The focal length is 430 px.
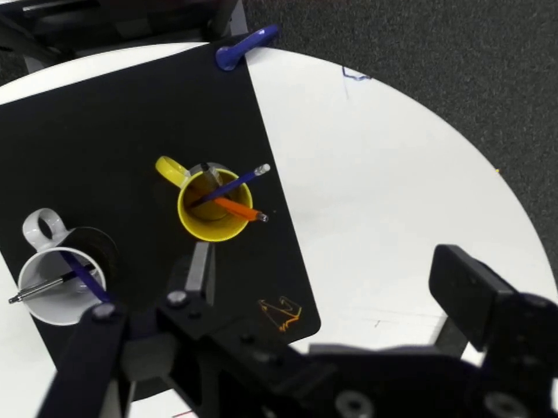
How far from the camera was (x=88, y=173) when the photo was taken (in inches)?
19.48

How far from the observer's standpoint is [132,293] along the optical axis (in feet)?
1.763

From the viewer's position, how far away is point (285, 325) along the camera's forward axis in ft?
1.969

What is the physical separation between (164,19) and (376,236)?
2.665 feet

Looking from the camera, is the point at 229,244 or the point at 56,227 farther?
the point at 229,244

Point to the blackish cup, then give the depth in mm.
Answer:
(63, 314), 452 mm

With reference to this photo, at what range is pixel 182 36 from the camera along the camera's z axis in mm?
1120

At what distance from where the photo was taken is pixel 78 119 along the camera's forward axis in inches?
18.93

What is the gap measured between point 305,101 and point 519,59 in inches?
47.88

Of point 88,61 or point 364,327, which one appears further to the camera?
point 364,327

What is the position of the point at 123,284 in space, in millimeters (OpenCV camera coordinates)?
(-200, 97, 533)

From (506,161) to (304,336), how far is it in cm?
121.6

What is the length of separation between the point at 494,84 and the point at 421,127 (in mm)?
1033

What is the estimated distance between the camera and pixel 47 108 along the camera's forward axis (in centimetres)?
47.1

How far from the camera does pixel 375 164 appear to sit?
0.583 m

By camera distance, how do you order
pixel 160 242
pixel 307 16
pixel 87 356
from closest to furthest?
pixel 87 356 → pixel 160 242 → pixel 307 16

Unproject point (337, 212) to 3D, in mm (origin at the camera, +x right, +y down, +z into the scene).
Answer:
(79, 5, 585)

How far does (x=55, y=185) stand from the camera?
0.489 meters
